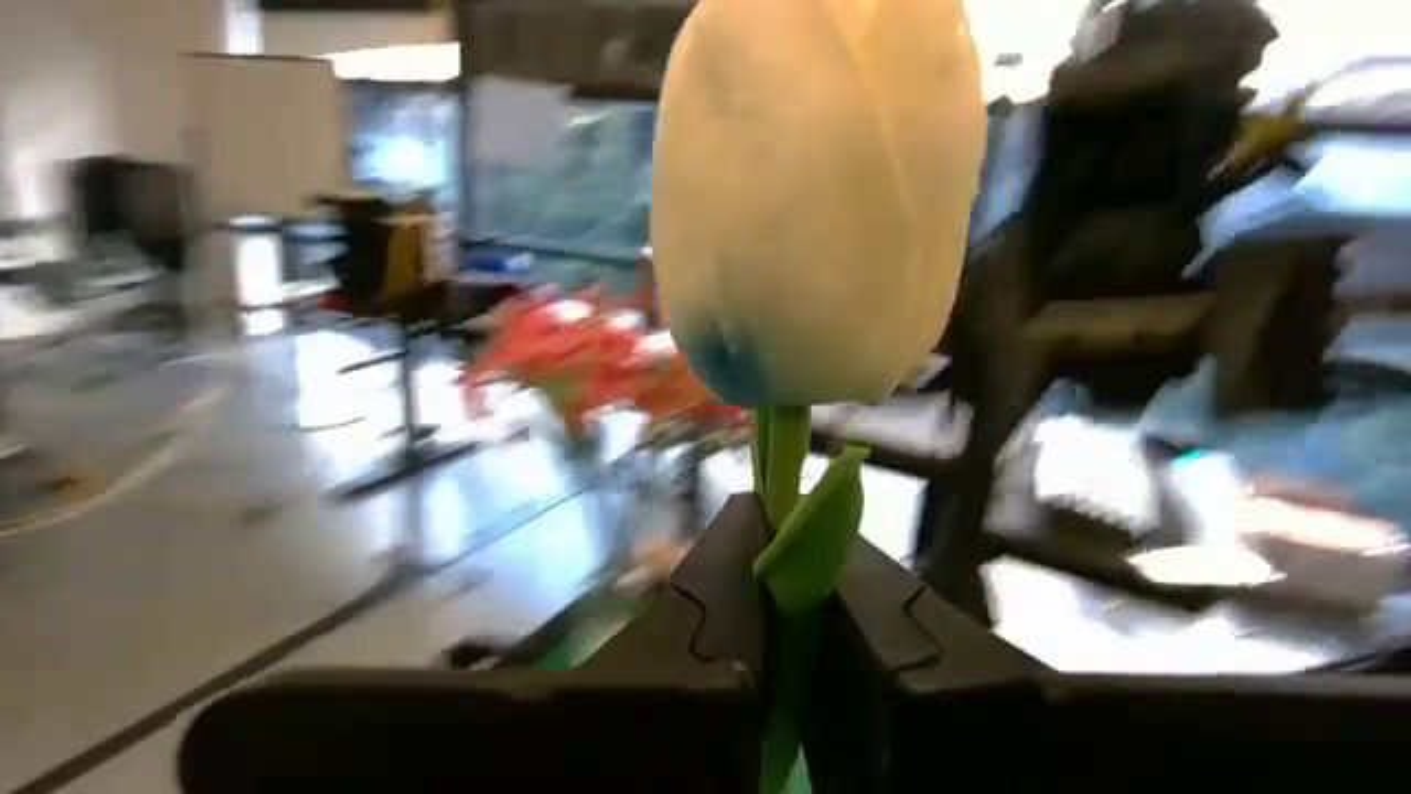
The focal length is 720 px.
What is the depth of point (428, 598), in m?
2.207
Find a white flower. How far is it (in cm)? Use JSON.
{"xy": [821, 122], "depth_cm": 7.4}
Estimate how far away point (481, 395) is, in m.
0.581
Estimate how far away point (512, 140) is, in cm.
343.5
